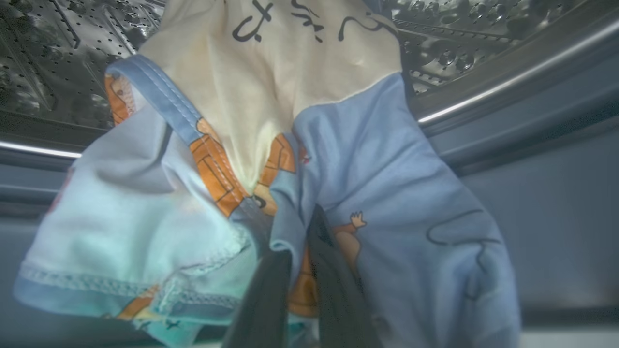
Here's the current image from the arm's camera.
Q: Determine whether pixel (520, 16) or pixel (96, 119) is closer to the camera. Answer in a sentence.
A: Depth-wise, of pixel (520, 16) and pixel (96, 119), the nearer is pixel (520, 16).
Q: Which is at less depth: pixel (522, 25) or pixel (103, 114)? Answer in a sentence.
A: Of pixel (522, 25) and pixel (103, 114), the shallower in depth is pixel (522, 25).
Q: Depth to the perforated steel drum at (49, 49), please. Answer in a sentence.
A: The depth of the perforated steel drum at (49, 49) is 19.6 cm.
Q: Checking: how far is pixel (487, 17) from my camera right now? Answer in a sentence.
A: The picture puts pixel (487, 17) at a depth of 18.5 cm.
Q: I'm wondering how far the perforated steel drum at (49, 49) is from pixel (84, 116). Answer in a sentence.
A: Pixel (84, 116) and the perforated steel drum at (49, 49) sit about 6.9 cm from each other.
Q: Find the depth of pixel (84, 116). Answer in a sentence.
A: The camera sees pixel (84, 116) at a depth of 20.5 cm.
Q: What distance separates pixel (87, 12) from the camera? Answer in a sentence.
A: By my estimate, pixel (87, 12) is 23.0 cm from the camera.
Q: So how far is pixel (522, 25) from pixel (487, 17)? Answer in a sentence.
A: The distance of pixel (522, 25) from pixel (487, 17) is about 3.1 cm.
